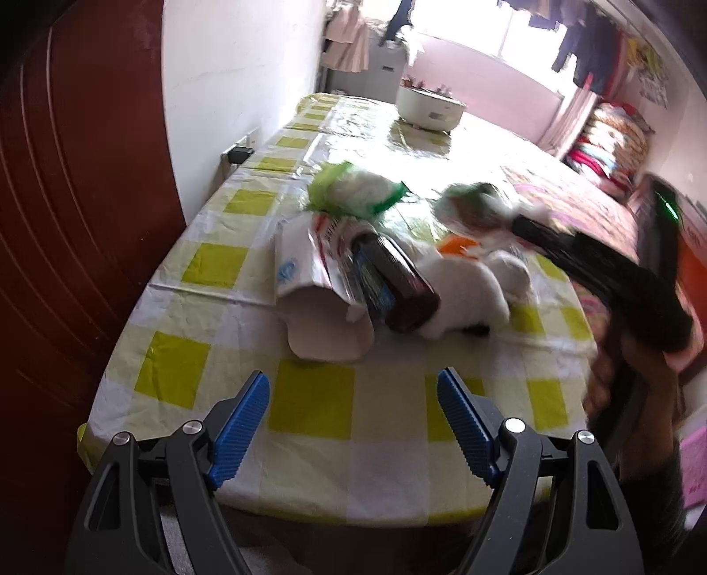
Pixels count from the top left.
* **the green-and-white packet seen at (358, 190) camera range:** 8.9in
* **the dark bottle seen at (398, 283) depth estimate:** 7.2in
* **farther item, the white basket seen at (429, 111) vs the white paper bag seen at (309, 283):** The white basket
* **the spot at (381, 394) distance from lens:** 7.5in
